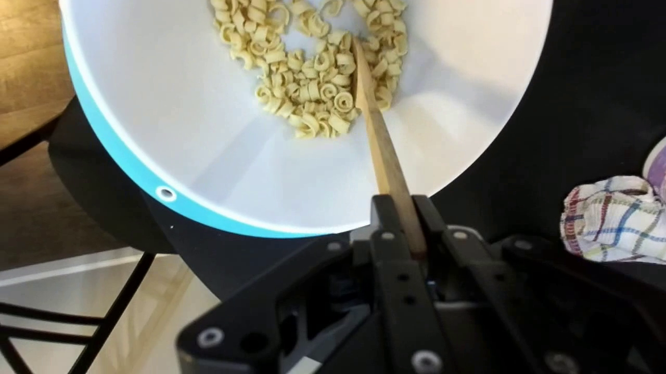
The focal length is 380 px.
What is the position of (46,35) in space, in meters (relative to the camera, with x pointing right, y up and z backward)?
(-0.867, 0.457, -1.145)

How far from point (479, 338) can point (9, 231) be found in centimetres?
195.8

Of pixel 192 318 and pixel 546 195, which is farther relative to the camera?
pixel 192 318

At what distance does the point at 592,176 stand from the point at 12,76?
1568mm

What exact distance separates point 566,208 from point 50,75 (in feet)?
4.761

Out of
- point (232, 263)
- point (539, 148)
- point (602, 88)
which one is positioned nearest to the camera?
point (602, 88)

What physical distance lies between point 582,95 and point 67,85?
1414 mm

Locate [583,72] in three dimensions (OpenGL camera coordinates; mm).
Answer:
(266, 123, -409)

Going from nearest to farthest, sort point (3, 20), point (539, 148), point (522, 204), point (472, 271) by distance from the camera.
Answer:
point (472, 271), point (539, 148), point (522, 204), point (3, 20)

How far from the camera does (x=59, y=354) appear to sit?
3.514 ft

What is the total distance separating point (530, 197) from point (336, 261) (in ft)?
1.510

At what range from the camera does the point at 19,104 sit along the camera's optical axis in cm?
125.9

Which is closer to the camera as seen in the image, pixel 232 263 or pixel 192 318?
pixel 232 263

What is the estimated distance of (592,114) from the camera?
17.13 inches

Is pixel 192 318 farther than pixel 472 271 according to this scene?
Yes

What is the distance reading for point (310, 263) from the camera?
4.39 inches

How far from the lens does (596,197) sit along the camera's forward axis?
0.488 meters

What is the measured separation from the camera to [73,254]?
1.585 meters

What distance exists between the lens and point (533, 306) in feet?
0.282

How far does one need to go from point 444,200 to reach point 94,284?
4.804ft

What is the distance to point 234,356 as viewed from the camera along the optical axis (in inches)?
3.13

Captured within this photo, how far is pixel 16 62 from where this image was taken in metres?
1.186

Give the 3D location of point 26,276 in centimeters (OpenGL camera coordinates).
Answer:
(-127.5, -36.6, -157.9)
